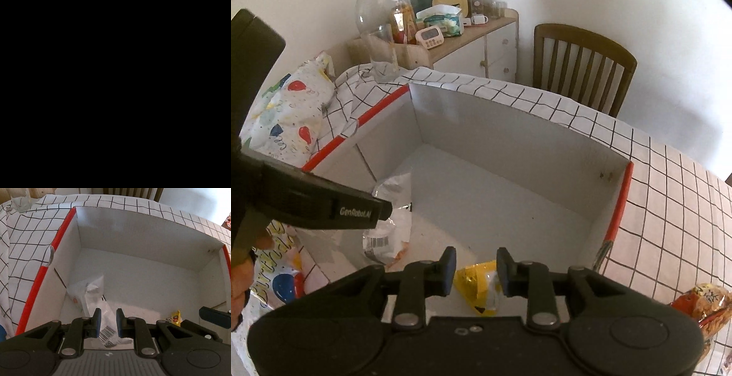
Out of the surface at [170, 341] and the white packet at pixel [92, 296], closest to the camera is the surface at [170, 341].
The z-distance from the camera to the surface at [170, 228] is 19.4 centimetres.
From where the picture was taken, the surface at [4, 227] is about 25.9 centimetres away.
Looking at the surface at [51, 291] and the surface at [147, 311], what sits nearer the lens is the surface at [51, 291].
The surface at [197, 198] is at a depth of 80.5 centimetres.
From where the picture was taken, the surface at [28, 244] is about 27.1 centimetres away.
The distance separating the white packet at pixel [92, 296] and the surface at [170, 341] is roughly 14.8 centimetres.
